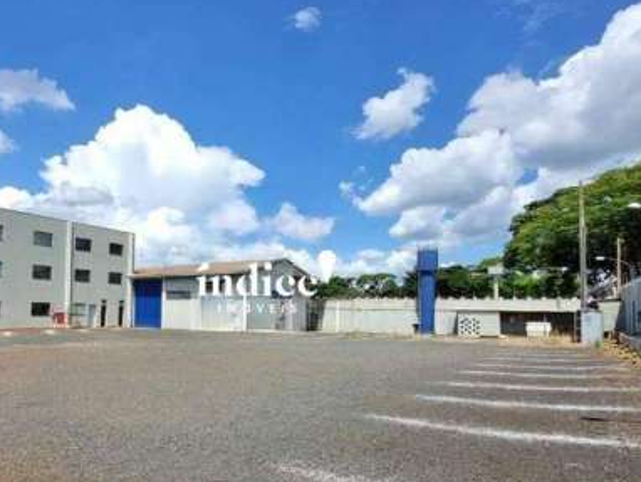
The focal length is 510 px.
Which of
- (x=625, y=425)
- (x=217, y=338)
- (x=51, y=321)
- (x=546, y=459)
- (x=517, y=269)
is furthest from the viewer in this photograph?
(x=517, y=269)

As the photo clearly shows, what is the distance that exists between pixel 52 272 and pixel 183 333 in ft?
40.5

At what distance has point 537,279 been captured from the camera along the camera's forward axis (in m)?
59.7

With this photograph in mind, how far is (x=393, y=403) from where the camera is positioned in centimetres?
836

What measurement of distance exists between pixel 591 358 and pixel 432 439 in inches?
571

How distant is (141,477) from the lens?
14.1ft

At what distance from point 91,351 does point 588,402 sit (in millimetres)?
14720

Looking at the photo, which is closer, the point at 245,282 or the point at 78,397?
the point at 78,397

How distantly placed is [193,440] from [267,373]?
6.58 meters

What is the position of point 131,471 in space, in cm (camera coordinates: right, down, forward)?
(-179, 219, 448)

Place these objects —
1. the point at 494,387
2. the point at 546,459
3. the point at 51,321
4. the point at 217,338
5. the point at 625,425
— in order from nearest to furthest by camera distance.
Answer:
1. the point at 546,459
2. the point at 625,425
3. the point at 494,387
4. the point at 217,338
5. the point at 51,321

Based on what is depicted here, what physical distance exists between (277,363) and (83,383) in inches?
239

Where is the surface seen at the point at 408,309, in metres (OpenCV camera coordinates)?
(6.22, 5.23, 38.27)

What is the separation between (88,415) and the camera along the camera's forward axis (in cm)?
682

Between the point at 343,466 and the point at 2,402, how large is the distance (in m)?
6.09

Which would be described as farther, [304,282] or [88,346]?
[304,282]

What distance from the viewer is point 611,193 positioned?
38989 mm

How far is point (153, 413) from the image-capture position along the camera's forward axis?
23.2 ft

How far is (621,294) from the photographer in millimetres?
29097

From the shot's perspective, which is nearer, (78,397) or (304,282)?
(78,397)

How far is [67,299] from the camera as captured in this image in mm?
36088

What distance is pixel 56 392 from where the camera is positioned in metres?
8.69

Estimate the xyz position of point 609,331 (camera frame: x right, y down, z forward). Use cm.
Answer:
(1577, 523, 3034)
